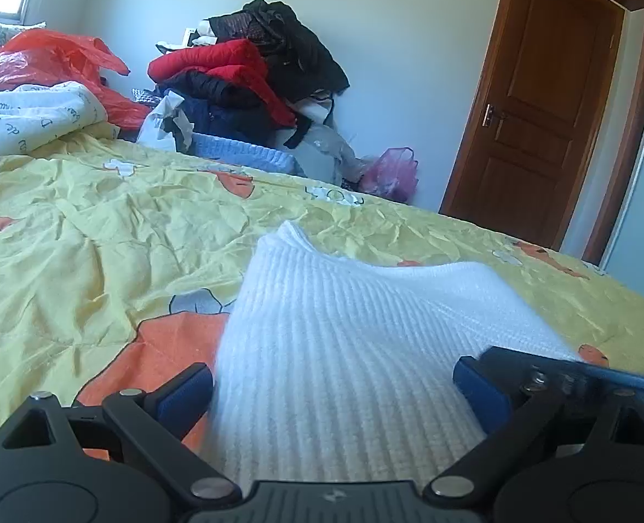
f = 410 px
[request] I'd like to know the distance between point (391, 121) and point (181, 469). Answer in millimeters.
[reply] roughly 2360 millimeters
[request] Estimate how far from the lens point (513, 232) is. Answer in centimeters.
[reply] roughly 236.9 centimeters
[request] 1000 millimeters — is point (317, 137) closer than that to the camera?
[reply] no
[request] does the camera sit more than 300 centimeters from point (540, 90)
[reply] no
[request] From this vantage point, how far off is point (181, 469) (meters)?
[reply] roughly 0.064 meters
